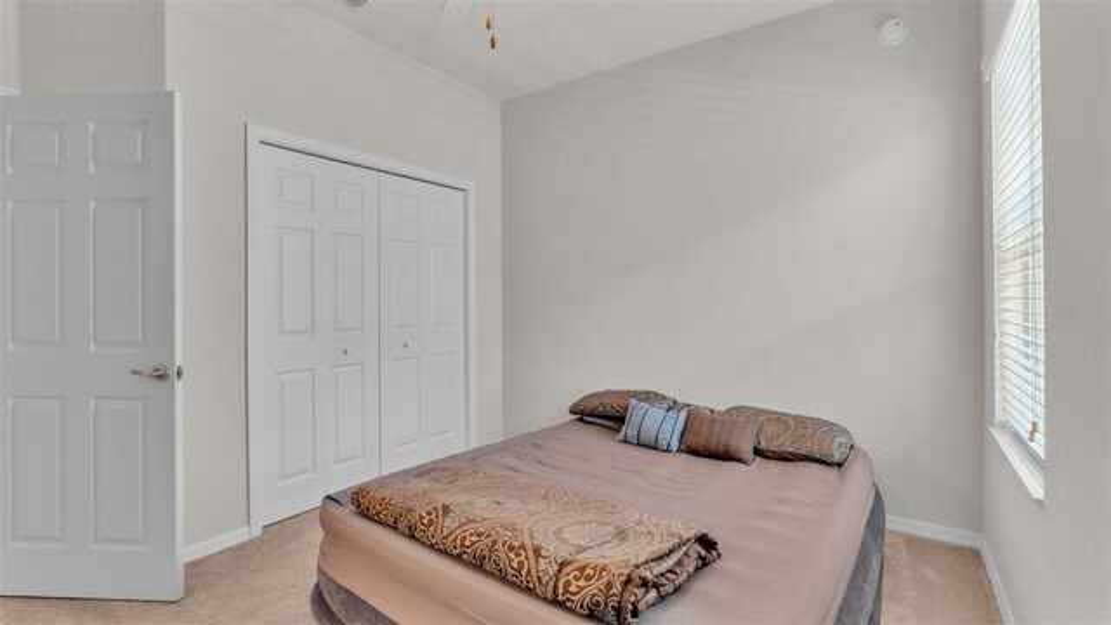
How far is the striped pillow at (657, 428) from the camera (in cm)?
278.7
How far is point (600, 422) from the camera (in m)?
3.183
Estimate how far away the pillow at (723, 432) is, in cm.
261.3
